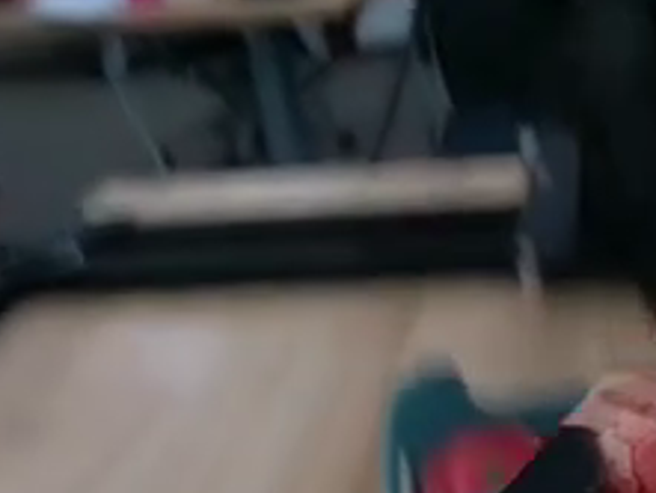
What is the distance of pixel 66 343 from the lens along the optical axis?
0.577m

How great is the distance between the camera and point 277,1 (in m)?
1.925

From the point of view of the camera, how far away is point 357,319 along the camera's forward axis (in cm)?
53.7

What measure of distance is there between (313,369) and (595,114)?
280mm

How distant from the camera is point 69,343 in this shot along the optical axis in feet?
1.892

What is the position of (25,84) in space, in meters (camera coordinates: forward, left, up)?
(4.603, 1.247, 0.683)

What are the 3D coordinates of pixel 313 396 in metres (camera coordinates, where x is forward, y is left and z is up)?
(0.475, 0.005, -0.072)

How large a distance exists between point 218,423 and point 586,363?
176 millimetres

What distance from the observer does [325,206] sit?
2.178ft

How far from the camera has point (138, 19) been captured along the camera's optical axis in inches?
76.20

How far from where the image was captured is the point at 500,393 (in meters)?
0.443

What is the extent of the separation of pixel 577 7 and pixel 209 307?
37.9cm

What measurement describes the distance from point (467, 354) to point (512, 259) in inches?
3.43

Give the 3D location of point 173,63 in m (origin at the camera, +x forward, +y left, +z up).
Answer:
(3.862, 0.539, 0.672)

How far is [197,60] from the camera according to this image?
3.792 m

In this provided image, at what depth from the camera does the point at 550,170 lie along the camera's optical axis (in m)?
0.607
